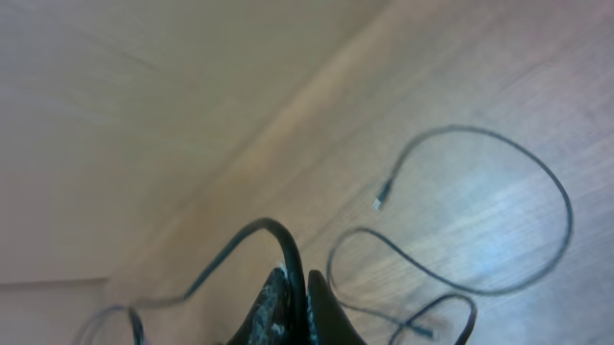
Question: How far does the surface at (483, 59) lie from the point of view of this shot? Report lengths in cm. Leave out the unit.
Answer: 43.6

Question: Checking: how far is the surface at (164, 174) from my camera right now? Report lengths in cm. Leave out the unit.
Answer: 71.7

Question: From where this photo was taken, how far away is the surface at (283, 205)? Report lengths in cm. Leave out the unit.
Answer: 61.6

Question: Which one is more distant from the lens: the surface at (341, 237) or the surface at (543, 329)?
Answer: surface at (341, 237)

